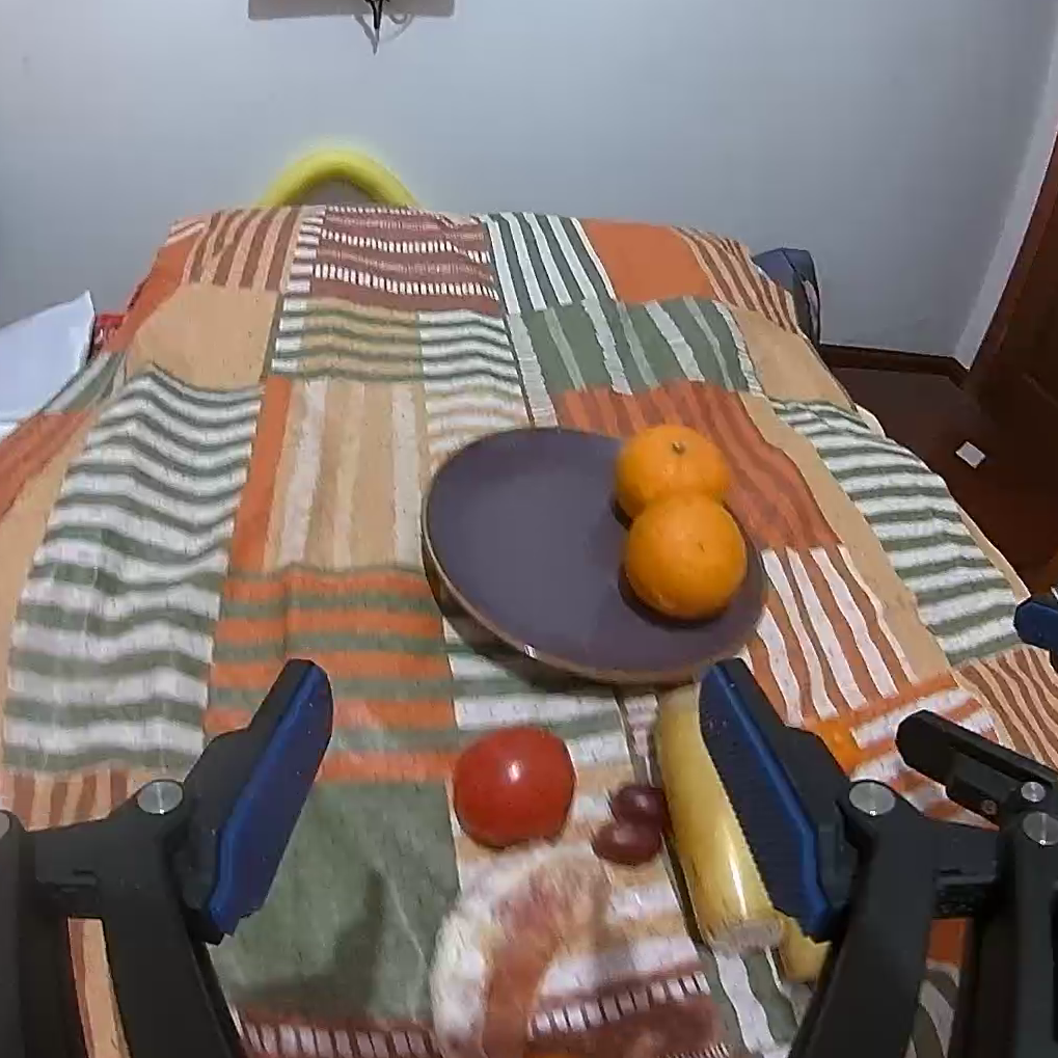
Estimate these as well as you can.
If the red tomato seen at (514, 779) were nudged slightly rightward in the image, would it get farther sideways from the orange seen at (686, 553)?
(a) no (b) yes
(a)
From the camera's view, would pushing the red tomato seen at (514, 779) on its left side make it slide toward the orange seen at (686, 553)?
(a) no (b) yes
(b)
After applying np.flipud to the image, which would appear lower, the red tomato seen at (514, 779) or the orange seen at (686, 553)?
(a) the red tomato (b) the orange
(b)
